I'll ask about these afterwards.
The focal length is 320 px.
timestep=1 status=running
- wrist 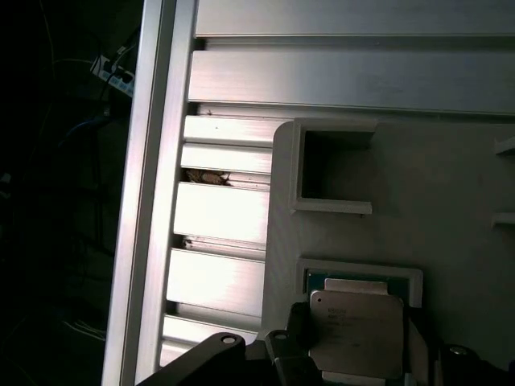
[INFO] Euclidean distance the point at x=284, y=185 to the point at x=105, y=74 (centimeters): 106.7
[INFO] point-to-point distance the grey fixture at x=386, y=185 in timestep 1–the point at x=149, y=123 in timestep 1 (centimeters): 13.4
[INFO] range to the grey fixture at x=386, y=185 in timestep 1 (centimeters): 15.4
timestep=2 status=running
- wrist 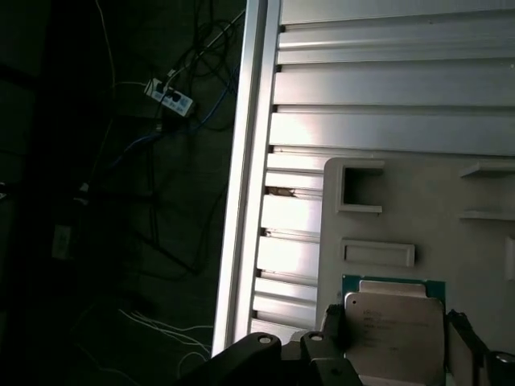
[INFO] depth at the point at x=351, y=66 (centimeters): 28.5
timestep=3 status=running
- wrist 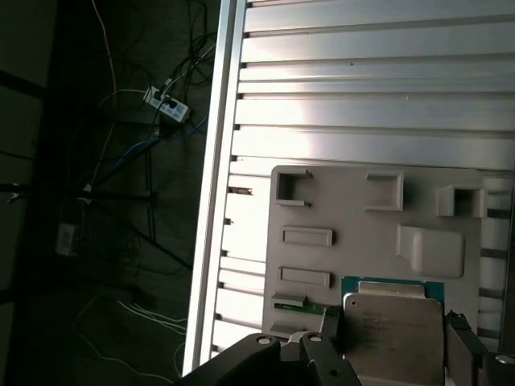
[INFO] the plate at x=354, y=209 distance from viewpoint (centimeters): 30.3
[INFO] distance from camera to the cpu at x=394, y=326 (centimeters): 14.9
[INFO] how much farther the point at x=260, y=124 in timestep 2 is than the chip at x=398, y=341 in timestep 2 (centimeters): 15.6
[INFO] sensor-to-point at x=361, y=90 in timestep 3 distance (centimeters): 34.5
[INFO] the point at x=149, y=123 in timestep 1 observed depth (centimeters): 18.5
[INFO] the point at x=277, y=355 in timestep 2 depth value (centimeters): 11.1
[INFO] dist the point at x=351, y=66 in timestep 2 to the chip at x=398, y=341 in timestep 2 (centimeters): 23.4
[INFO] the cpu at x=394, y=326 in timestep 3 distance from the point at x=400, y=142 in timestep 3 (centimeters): 23.1
